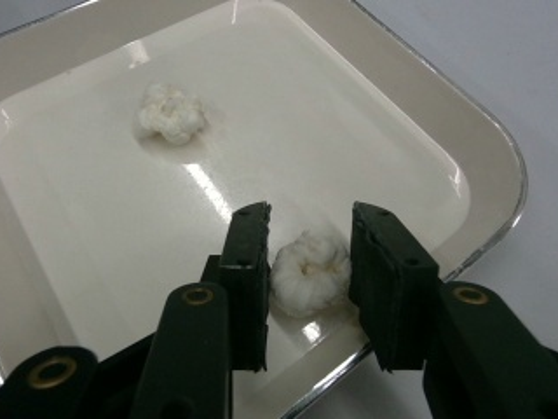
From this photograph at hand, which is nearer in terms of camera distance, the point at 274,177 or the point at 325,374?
the point at 325,374

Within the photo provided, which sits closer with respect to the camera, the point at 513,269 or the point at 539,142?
the point at 513,269

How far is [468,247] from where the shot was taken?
10.4cm

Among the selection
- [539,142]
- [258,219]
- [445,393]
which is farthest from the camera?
[539,142]

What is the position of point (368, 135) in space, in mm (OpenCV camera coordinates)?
(32, -27, 136)

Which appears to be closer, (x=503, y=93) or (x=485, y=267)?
(x=485, y=267)

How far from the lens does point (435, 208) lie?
12.4cm

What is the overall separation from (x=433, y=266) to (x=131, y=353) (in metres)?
0.05

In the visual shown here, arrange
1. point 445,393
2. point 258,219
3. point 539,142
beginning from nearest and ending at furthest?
point 445,393 → point 258,219 → point 539,142

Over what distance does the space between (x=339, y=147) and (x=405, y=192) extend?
0.090 feet

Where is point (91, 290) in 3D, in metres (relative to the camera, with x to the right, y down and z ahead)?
(-0.054, 0.023, 0.108)

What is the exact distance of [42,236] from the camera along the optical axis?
115mm

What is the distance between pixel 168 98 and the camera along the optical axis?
0.413 ft

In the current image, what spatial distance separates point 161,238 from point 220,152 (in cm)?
3.6

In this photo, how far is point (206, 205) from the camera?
0.12 metres

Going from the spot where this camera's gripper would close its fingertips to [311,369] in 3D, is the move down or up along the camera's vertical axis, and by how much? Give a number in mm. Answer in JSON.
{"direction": "down", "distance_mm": 32}

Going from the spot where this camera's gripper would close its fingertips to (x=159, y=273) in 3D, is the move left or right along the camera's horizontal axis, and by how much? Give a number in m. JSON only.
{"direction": "left", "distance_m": 0.043}

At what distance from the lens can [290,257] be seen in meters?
0.09

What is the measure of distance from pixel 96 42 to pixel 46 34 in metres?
0.02

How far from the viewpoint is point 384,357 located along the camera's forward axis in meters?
0.07

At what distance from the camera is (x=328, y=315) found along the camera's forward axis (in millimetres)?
106

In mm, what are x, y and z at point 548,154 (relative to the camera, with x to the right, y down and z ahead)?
(99, -20, 138)

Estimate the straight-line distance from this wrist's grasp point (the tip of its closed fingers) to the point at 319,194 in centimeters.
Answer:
1.7

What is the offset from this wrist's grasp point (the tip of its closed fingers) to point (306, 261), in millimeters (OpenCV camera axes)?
(-2, 6, -24)

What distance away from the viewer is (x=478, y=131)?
123 millimetres

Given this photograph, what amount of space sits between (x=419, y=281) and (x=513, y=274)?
0.235 ft
